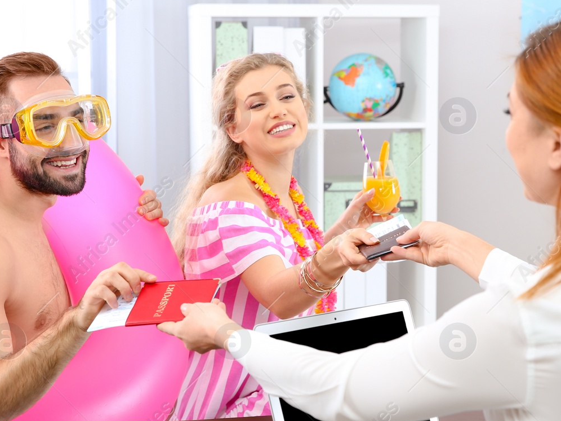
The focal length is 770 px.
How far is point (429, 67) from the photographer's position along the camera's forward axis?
2991mm

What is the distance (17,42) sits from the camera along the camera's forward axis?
283 cm

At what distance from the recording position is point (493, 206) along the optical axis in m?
3.51

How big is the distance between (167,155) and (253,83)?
1320mm

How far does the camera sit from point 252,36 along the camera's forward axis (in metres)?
2.95

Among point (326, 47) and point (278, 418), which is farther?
point (326, 47)

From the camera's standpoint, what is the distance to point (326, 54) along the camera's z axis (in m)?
3.37

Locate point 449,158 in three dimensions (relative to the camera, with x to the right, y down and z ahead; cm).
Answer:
(77, -24, 348)

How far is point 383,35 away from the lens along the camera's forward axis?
340 centimetres

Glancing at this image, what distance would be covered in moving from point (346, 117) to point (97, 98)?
165 centimetres

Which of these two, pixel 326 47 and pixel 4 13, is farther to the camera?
pixel 326 47

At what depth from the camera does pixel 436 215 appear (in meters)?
3.44

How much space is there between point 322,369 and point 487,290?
0.77ft

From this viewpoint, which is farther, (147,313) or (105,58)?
(105,58)

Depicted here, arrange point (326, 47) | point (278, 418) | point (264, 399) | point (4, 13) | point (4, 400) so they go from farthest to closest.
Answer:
point (326, 47) > point (4, 13) > point (264, 399) > point (4, 400) > point (278, 418)

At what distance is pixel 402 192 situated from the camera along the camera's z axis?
3046mm

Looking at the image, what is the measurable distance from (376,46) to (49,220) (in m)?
2.03

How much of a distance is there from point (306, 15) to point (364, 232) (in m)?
1.66

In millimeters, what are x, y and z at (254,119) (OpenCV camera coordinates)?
(-63, -223, 1899)

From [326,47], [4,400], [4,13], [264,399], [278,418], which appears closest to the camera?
[278,418]

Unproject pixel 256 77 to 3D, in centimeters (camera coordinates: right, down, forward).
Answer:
(-6, -33, 192)

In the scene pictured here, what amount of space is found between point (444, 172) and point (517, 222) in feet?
1.42

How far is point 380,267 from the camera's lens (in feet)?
10.0
